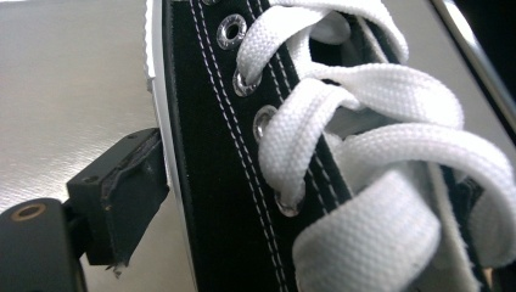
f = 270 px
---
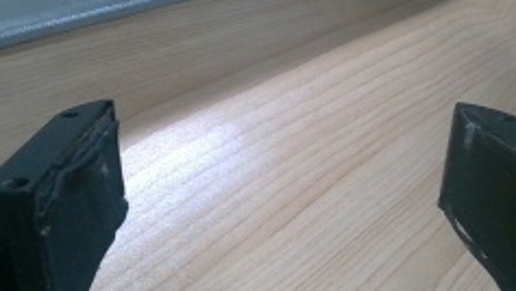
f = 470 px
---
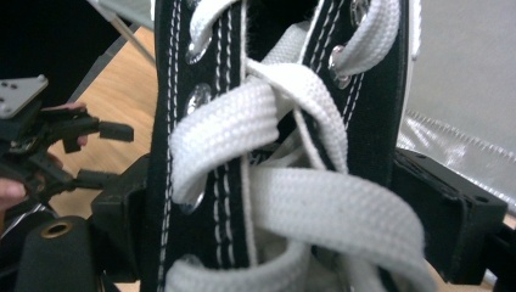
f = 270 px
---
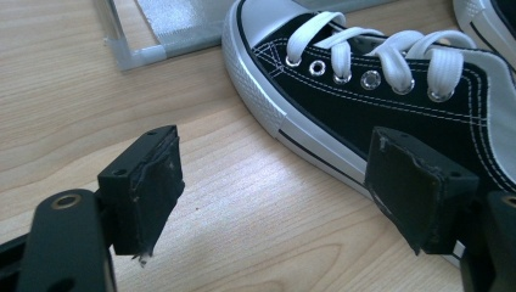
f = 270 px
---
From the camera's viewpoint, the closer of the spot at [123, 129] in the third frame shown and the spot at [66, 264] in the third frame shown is the spot at [66, 264] in the third frame shown.
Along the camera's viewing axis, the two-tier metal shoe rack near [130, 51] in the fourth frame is 8 in out.
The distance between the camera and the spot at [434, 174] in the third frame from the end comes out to 10 in.
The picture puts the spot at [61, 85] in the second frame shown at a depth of 8 in.
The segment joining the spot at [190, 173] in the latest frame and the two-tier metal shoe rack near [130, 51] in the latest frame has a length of 4 in.
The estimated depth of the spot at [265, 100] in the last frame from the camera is 6 in.
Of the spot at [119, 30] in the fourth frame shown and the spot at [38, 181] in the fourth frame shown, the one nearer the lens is the spot at [38, 181] in the fourth frame shown.
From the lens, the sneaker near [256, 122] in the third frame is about 2 in away.
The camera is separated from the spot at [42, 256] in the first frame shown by 2 in.
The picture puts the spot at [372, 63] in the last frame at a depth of 6 in.
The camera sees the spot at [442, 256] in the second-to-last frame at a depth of 3 in.
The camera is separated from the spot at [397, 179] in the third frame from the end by 10 in.
